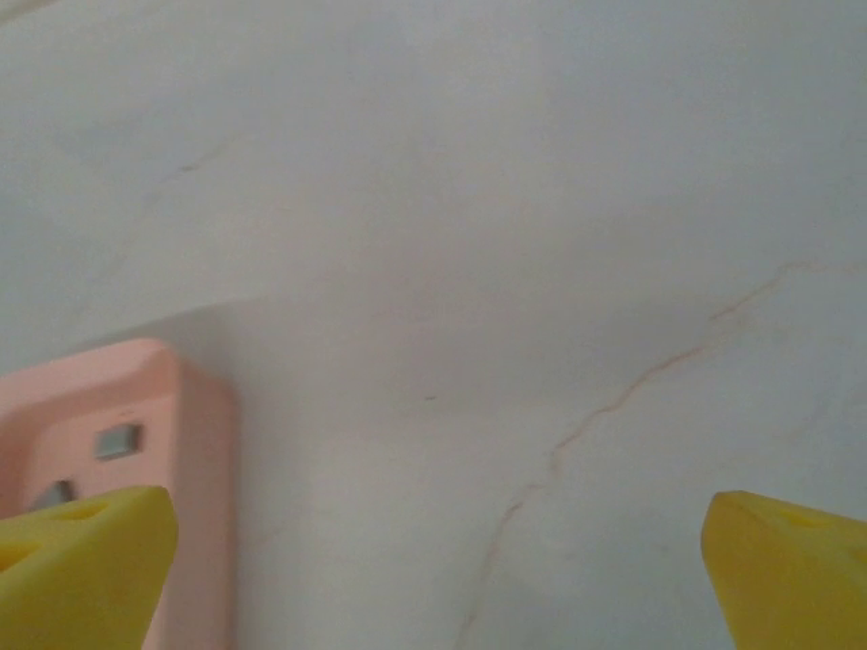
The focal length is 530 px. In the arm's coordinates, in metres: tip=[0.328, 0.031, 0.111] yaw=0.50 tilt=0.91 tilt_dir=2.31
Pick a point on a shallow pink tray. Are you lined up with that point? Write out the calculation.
Shallow pink tray: pixel (58, 405)
Where the gripper would land if it went straight down: (522, 533)
Gap right in the image ~ -0.210 m
Gap up in the image ~ 0.056 m
Image right, in the arm's axes = (cos(yaw), sin(yaw)) = (cos(0.50), sin(0.50)) = (0.878, 0.479)
Image up, in the arm's axes = (-sin(yaw), cos(yaw)) = (-0.479, 0.878)
Move = gap right * image right + gap up * image up = -0.210 * (0.878, 0.479) + 0.056 * (-0.479, 0.878) = (-0.211, -0.051) m
New position = tip + move = (0.328, 0.031) + (-0.211, -0.051) = (0.117, -0.020) m
Distance to move = sqrt((-0.211)**2 + (-0.051)**2) = 0.217 m
Lined up (within 0.02 m)? 0.217 >= 0.02, so no
